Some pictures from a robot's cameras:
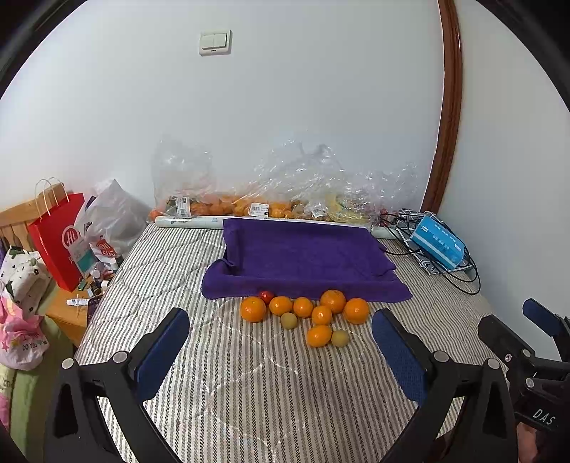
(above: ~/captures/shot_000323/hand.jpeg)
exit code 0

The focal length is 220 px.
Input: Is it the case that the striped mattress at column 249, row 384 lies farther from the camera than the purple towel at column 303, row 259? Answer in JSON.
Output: {"estimate": false}
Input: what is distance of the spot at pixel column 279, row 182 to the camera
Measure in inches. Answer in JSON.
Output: {"estimate_in": 23.6}
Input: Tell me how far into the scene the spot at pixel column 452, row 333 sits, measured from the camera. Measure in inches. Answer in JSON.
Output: {"estimate_in": 12.1}
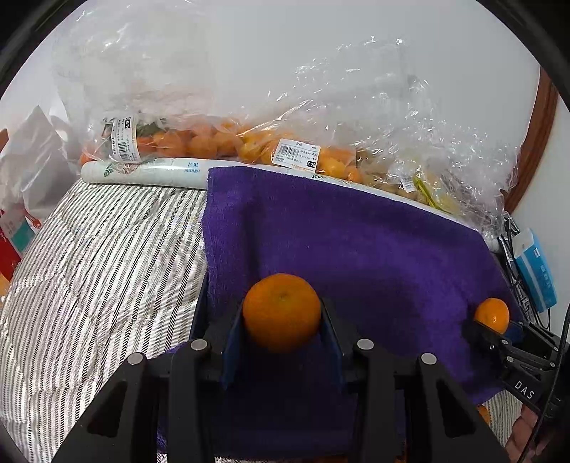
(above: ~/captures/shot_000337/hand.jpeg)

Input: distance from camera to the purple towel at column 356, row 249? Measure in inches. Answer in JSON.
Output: {"estimate_in": 7.6}
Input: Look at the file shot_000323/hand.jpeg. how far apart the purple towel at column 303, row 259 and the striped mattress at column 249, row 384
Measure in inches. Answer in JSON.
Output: {"estimate_in": 11.2}
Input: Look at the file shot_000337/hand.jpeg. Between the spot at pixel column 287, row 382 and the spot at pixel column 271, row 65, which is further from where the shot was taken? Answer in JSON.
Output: {"estimate": "spot at pixel column 271, row 65"}
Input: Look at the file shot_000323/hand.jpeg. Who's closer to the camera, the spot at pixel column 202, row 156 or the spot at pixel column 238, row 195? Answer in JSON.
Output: {"estimate": "spot at pixel column 202, row 156"}
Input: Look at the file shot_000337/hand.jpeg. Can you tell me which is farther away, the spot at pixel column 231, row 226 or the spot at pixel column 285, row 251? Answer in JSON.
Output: {"estimate": "spot at pixel column 285, row 251"}
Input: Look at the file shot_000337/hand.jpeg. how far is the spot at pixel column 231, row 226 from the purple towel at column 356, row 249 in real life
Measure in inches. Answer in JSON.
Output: {"estimate_in": 4.5}
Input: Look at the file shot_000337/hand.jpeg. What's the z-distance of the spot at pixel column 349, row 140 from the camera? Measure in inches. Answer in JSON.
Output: {"estimate_in": 10.6}
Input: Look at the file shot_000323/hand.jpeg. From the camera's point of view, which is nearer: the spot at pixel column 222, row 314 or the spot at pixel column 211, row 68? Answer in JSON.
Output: {"estimate": "spot at pixel column 222, row 314"}
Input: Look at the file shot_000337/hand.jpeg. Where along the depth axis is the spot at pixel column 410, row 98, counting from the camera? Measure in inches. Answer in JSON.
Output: {"estimate_in": 9.4}
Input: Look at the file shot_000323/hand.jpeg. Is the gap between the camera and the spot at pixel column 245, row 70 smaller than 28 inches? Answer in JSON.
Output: {"estimate": true}
